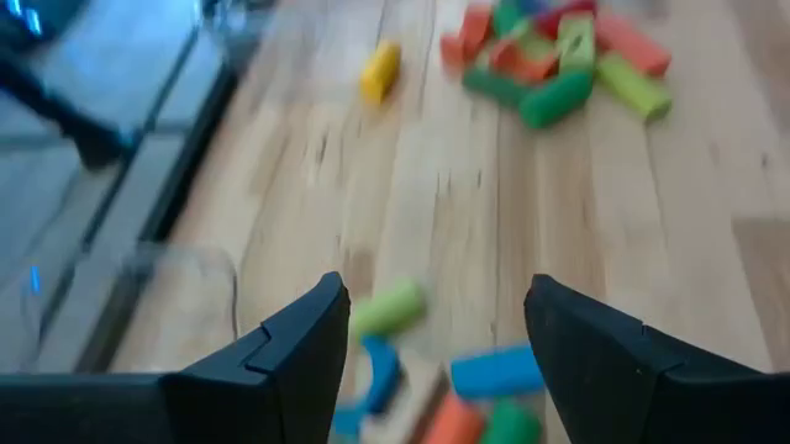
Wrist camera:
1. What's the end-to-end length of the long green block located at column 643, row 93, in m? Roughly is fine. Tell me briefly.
0.08 metres.
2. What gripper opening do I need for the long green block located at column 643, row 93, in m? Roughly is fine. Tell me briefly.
Maybe 0.03 metres.
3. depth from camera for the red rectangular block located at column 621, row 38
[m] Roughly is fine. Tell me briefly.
Roughly 0.37 metres from the viewpoint.
